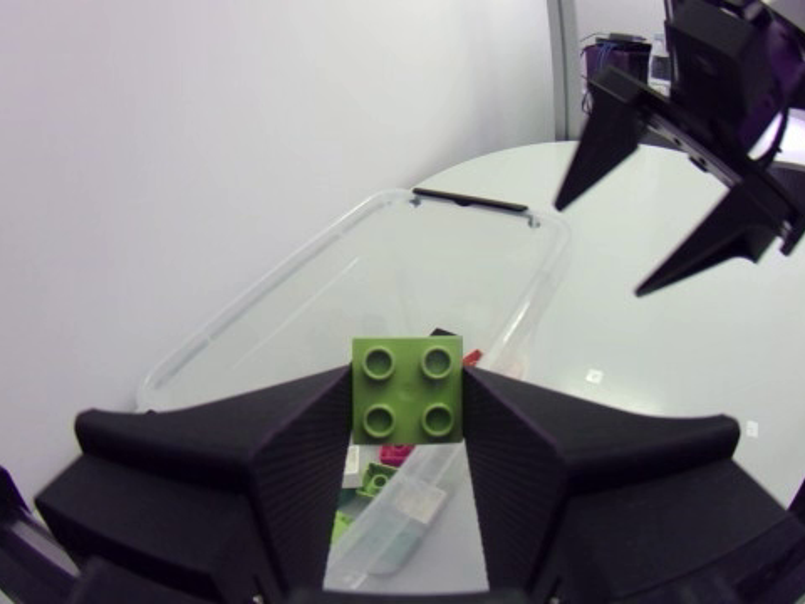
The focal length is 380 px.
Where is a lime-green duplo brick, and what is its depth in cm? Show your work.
Location: (408, 390)
Endpoints: (405, 337), (409, 445)
Apparent span = √((409 - 405)² + (445 - 337)²) = 108 px
Real span ≈ 3.0 cm
Depth = focal length · real span / apparent span = 380 · 3.0 / 108 = 10.6 cm
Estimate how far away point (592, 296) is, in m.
0.435
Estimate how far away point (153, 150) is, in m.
0.385
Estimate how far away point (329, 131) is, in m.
0.595
